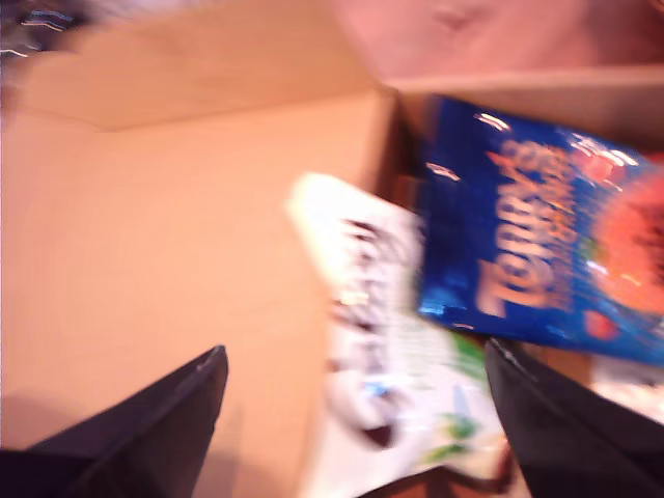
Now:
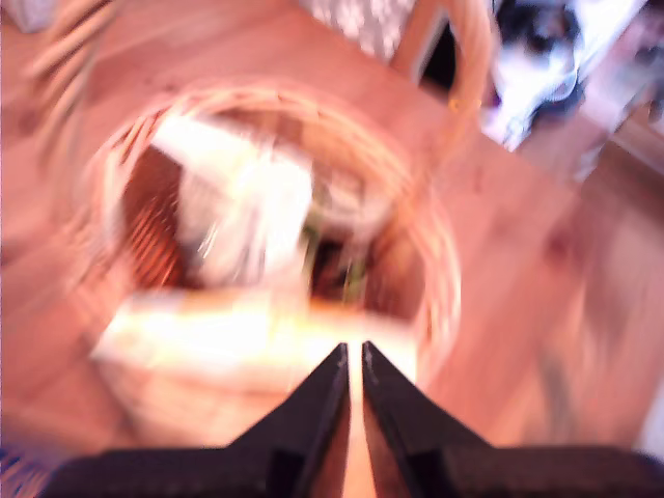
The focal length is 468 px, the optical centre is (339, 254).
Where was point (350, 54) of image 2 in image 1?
out of view
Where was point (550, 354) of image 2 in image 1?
out of view
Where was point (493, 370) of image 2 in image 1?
out of view
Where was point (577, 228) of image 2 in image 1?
out of view
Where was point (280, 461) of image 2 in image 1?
on the gripper
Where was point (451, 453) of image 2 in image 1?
on the gripper
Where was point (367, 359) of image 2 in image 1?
on the gripper
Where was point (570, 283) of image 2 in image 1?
out of view
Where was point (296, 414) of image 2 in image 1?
on the gripper
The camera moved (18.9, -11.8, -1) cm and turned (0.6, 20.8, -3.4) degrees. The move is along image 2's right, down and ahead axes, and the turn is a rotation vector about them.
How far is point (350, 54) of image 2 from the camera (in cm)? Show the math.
In image 1: out of view, so can't triangulate
Depth ≈ 45.0 cm
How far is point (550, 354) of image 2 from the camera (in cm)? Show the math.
In image 1: out of view, so can't triangulate
Depth ≈ 33.4 cm
